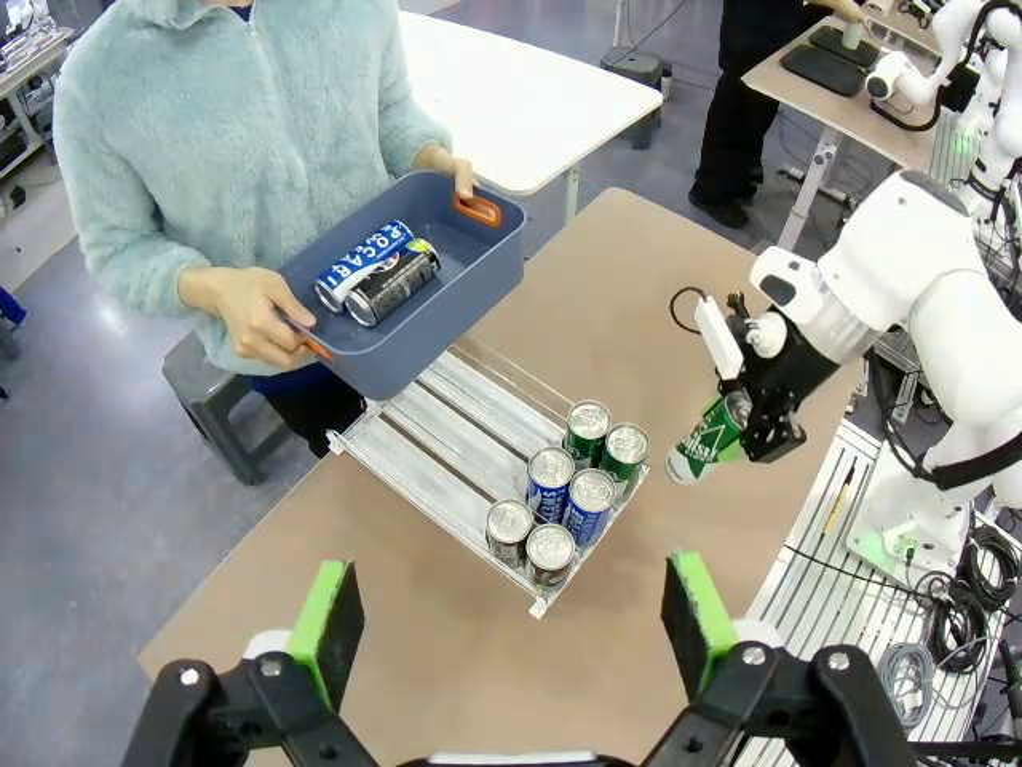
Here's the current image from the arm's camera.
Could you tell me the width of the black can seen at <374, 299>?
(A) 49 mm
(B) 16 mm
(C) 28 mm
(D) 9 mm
A
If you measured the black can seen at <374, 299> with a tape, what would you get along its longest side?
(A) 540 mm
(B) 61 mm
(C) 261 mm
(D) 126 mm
D
